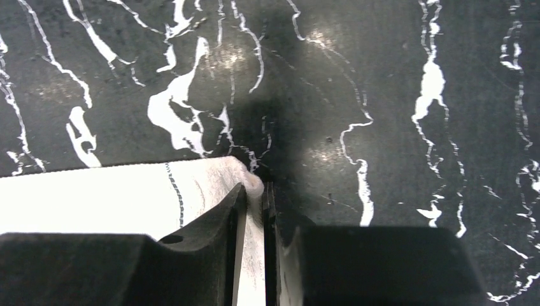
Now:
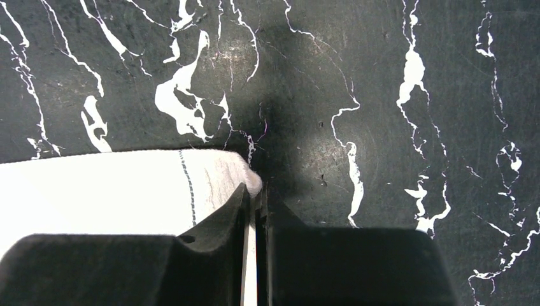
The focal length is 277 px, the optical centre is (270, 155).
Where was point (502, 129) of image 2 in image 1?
[524, 147]
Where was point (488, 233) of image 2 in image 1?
[504, 255]
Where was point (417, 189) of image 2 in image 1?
[430, 209]
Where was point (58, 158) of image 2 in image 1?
[42, 174]
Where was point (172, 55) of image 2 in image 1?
[167, 63]
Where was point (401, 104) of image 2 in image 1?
[417, 120]
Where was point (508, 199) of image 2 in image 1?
[527, 221]
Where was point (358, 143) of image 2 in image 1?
[370, 160]
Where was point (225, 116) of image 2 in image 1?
[225, 131]
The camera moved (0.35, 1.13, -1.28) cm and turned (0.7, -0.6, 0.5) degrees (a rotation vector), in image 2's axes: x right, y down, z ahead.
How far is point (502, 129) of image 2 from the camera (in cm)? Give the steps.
Match in image 1: (524, 147)
Lens distortion: small
Without the rotation = (524, 147) rotated by (-0.7, 0.6, -0.5) degrees = (529, 148)
Shift in x = 529 − 502 = 27 px
Pixels from centre = 529 − 270 = 259 px
Depth = (focal length × move right − pixels from centre × move ahead) ÷ shift = (277 × 0.35 − 259 × (-1.28)) ÷ 27 = (96.95 − (-331.52)) ÷ 27 = 428.47 ÷ 27 = 15.9 cm
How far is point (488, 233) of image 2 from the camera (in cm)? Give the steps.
Match in image 1: (504, 255)
Lens distortion: small
Without the rotation = (504, 255) rotated by (-0.7, 0.6, -0.5) degrees = (511, 258)
Shift in y = 258 − 233 = 25 px
Pixels from centre = 258 − 155 = 103 px
Depth = (focal length × move down − pixels from centre × move ahead) ÷ shift = (277 × 1.13 − 103 × (-1.28)) ÷ 25 = (313.01 − (-131.84)) ÷ 25 = 444.85 ÷ 25 = 17.8 cm
